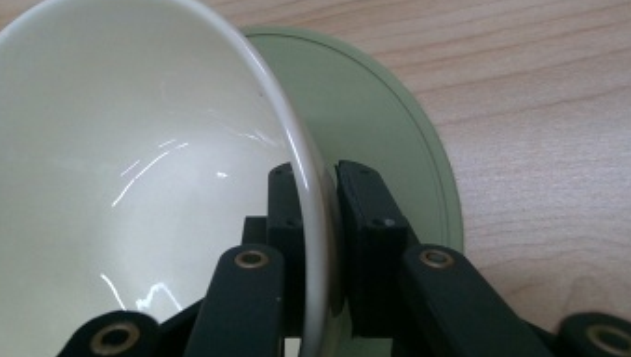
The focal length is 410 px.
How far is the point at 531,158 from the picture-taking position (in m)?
0.119

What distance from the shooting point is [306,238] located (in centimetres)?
7.4

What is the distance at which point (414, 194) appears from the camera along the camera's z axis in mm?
123

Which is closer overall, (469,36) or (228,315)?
(228,315)

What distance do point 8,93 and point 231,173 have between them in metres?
0.076

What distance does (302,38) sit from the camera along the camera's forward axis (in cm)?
14.7

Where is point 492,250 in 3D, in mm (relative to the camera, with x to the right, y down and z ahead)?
(49, 20, 117)

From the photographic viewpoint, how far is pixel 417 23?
5.42 inches

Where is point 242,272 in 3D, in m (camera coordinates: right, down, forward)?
(-0.012, 0.016, 0.067)

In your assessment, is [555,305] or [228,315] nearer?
[228,315]

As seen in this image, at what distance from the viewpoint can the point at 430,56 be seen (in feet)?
0.440

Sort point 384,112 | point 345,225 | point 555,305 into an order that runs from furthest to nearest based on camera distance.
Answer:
1. point 384,112
2. point 555,305
3. point 345,225

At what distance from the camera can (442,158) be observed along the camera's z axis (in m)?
0.124

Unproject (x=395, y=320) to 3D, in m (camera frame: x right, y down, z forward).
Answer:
(0.015, 0.026, 0.076)

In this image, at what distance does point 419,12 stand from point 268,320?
4.71 inches

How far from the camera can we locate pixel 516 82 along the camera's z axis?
0.124 meters

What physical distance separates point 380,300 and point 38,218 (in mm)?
139

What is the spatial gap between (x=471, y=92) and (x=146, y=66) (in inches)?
4.06

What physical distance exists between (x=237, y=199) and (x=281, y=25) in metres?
0.071

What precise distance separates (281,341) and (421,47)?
0.111 m

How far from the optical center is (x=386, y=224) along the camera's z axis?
0.250ft

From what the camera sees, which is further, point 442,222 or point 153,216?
point 153,216

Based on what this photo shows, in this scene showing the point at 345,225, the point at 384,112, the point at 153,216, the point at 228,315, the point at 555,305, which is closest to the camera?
the point at 228,315
